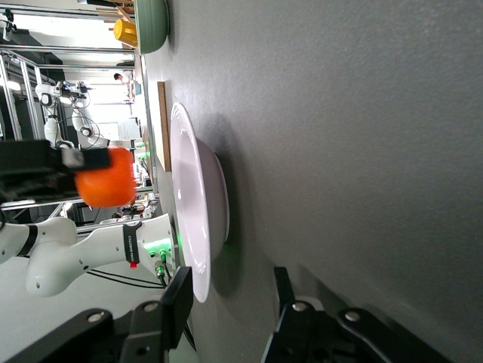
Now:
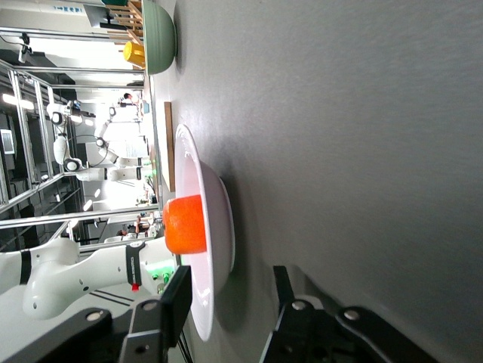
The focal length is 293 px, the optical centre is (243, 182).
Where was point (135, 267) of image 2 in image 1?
[133, 245]
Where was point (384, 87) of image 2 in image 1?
[355, 63]
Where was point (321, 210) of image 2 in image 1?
[305, 175]
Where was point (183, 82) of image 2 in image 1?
[176, 61]
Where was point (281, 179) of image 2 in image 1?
[270, 150]
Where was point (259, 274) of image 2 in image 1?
[251, 240]
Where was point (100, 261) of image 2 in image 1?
[99, 240]
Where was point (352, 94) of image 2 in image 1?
[329, 70]
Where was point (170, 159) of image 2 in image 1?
[165, 139]
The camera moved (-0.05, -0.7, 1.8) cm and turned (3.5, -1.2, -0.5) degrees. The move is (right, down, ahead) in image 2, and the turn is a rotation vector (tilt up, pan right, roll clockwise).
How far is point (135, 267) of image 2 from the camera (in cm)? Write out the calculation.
In image 1: (133, 245)
Lens distortion: small
Without the rotation = (133, 245) rotated by (-3.5, 1.2, 0.5) degrees = (138, 262)
Disparity in y = 262 - 267 = -5 px, too small to triangulate
Estimated depth ≈ 84.5 cm
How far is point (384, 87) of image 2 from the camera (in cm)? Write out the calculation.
In image 1: (355, 63)
Lens distortion: small
Without the rotation = (355, 63) rotated by (-3.5, 1.2, 0.5) degrees = (360, 83)
Disparity in x = 360 - 384 = -24 px
Pixels from centre = 360 - 243 = 117 px
Depth = (focal length * move right - pixels from centre * move ahead) / disparity = (293 * (-0.05) - 117 * 1.8) / (-24) = (-14.65 - 210.6) / (-24) = -225.25 / (-24) = 9.4 cm
